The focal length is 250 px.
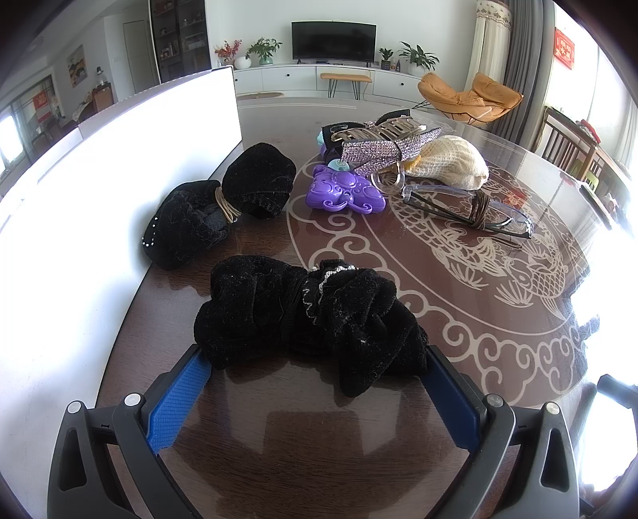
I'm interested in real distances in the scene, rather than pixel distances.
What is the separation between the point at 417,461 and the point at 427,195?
20.3 cm

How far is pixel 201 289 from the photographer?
0.140 metres

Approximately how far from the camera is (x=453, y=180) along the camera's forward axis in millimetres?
194

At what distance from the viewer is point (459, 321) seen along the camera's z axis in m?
0.125

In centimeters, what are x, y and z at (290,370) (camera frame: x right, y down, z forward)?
(-1.0, 4.5, 11.2)

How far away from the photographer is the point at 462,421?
6.1 cm

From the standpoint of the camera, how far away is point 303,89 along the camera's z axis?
211.5 centimetres

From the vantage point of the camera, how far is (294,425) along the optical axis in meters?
0.097

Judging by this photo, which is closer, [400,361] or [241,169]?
[400,361]

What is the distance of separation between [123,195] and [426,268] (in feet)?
0.674

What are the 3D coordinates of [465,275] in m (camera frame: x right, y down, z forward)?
(0.105, -0.001, 0.144)

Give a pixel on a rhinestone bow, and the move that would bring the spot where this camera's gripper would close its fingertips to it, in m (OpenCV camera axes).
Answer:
(387, 150), offset (0.053, -0.123, 0.019)

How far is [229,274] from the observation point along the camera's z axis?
0.098 m

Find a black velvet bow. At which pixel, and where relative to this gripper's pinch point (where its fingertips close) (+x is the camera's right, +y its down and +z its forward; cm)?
[223, 204], offset (-5.6, -8.1, 1.5)

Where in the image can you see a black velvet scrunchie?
[307,319]

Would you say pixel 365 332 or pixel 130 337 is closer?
pixel 365 332

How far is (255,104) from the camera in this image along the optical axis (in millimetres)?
391

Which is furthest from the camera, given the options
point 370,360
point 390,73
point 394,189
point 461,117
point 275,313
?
point 390,73

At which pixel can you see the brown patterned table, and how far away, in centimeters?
(459, 359), 11.1 centimeters

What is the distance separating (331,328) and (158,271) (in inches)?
5.27

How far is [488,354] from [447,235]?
95mm

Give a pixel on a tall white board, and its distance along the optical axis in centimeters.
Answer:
(120,160), 10.7 centimeters

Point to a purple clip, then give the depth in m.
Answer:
(343,192), 0.165 m
